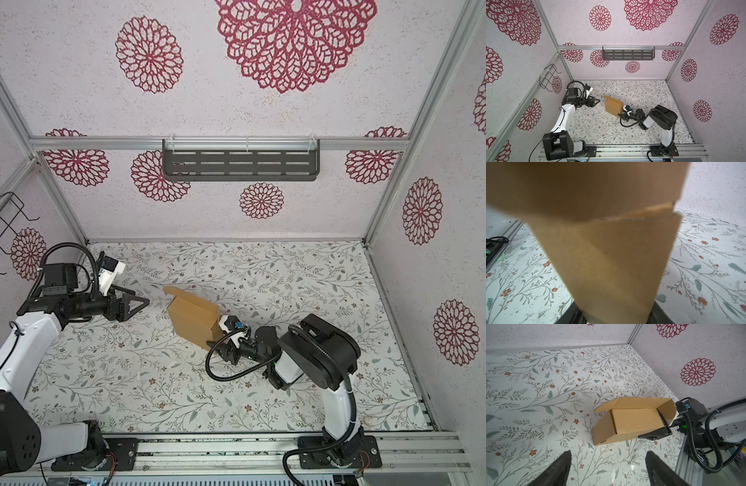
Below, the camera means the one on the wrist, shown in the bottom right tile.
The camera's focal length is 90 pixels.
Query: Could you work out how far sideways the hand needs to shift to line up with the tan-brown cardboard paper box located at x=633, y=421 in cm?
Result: Right: 5.2 centimetres.
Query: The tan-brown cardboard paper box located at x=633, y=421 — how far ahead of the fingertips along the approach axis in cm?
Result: 9.7 centimetres.
